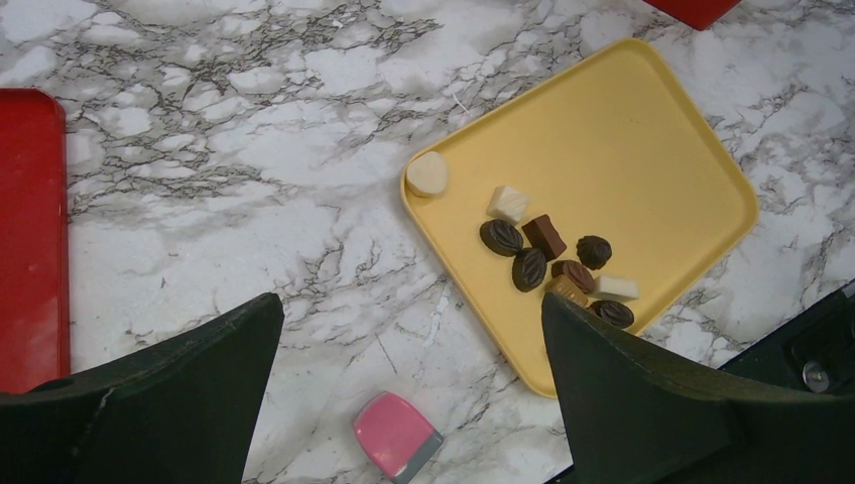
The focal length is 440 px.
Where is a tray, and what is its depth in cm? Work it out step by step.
Position in the image: (601, 143)
Edges: (509, 102), (659, 314)
Size in pixels = √((659 − 509)² + (314 − 102)²) = 260 px
Physical size ≈ 22.2 cm
Distance from the camera = focal length × physical size / size in pixels = 440 × 22.2 / 260 = 37.6 cm
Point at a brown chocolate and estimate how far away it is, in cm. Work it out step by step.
Position in the image: (541, 234)
Edges: (532, 219), (557, 257)
Size in pixels = √((557 − 532)² + (257 − 219)²) = 45 px
Physical size ≈ 3.5 cm
Distance from the camera = focal length × physical size / size in pixels = 440 × 3.5 / 45 = 34.2 cm
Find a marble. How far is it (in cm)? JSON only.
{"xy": [253, 106], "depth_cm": 32.6}
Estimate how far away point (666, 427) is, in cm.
7.2
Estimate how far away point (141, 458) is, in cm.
7.6
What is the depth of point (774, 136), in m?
0.46
